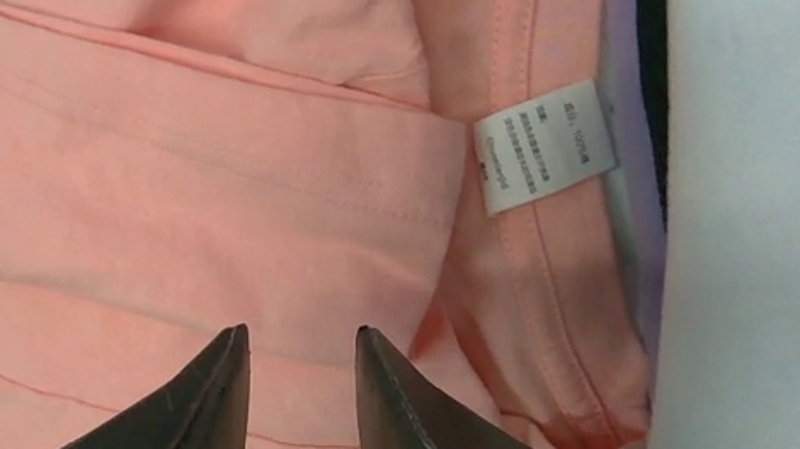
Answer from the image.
If you stood in front of the camera facing into its lens, which hand would be on the side of the pink cloth located at (162, 116): right or left?
Right
If a marble started at the pink cloth located at (162, 116) and rolled straight toward the right edge of the photo, would it cross the photo's centre line?
Yes
